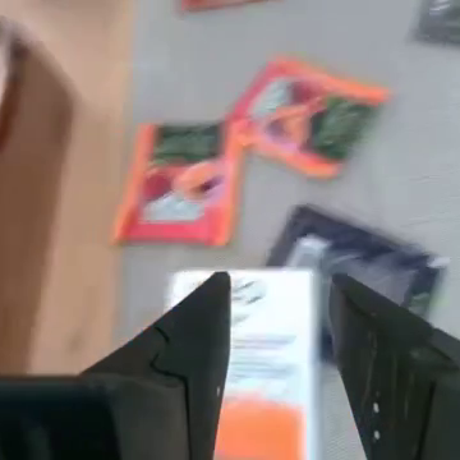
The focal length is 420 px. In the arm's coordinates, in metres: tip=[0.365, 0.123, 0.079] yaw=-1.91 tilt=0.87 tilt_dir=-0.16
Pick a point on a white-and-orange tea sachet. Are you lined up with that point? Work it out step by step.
White-and-orange tea sachet: pixel (265, 352)
Going straight down, the gripper lands at: (303, 346)
Offset right in the picture ~ -0.015 m
Offset up in the picture ~ -0.001 m
Picture right, in the arm's axes = (cos(yaw), sin(yaw)) = (cos(-1.91), sin(-1.91)) = (-0.333, -0.943)
Picture up, in the arm's axes = (-sin(yaw), cos(yaw)) = (0.943, -0.333)
Move = offset right * picture right + offset up * picture up = -0.015 * (-0.333, -0.943) + (-0.001) * (0.943, -0.333) = (0.004, 0.014) m
New position = tip + move = (0.365, 0.123) + (0.004, 0.014) = (0.369, 0.137) m
Distance to move = sqrt(0.004**2 + 0.014**2) = 0.015 m
Lined up (within 0.02 m)? 0.015 < 0.02, so yes
